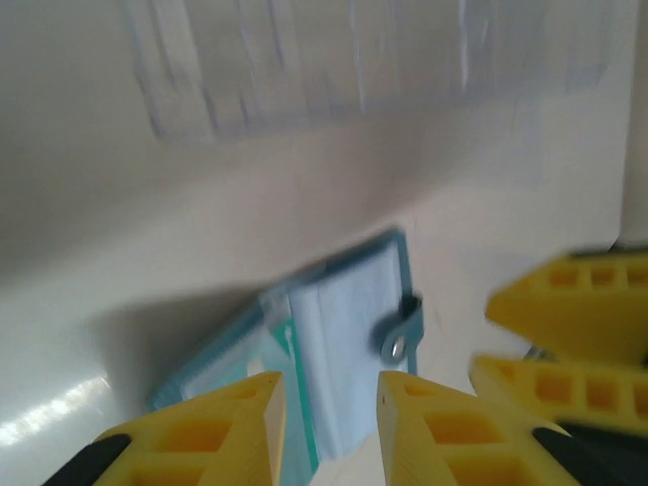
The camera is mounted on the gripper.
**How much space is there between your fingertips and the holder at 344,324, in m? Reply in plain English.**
About 0.103 m straight-line.

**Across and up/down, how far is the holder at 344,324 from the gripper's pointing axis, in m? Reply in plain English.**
Shift 0.008 m to the right and 0.049 m down.

